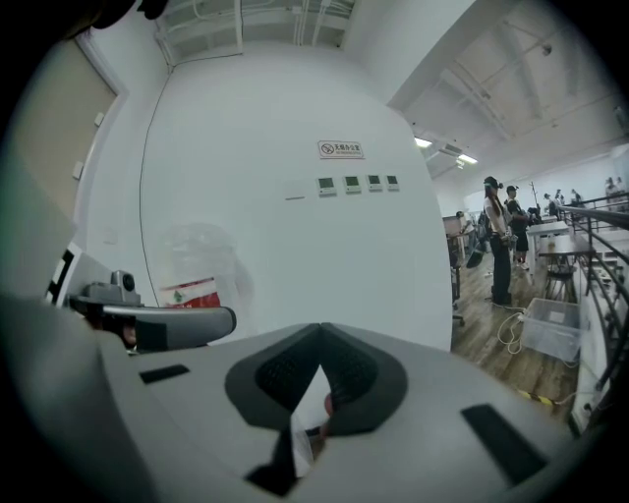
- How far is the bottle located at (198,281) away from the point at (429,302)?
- approx. 114.2 cm
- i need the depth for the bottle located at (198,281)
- approx. 32.6 cm
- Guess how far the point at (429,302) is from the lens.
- approx. 77.5 cm
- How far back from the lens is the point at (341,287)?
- approx. 65.1 cm
